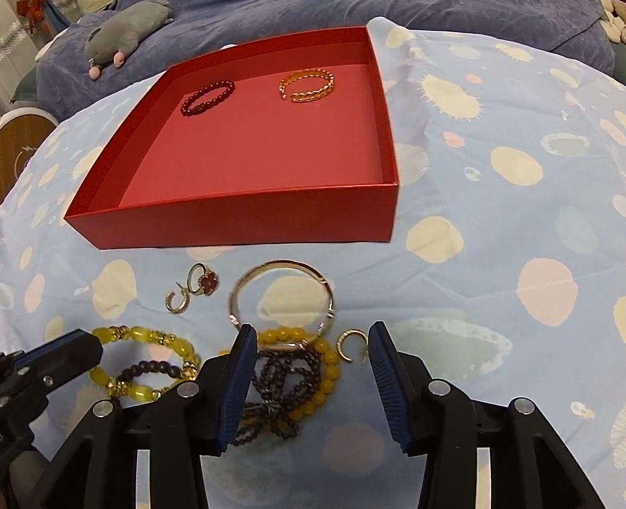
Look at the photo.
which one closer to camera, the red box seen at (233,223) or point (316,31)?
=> the red box seen at (233,223)
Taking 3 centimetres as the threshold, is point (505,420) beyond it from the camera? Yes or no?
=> yes
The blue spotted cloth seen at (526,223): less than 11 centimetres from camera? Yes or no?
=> no
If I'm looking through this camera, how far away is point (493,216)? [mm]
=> 167 millimetres
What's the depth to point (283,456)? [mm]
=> 123 millimetres
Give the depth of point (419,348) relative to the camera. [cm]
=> 14.0 centimetres
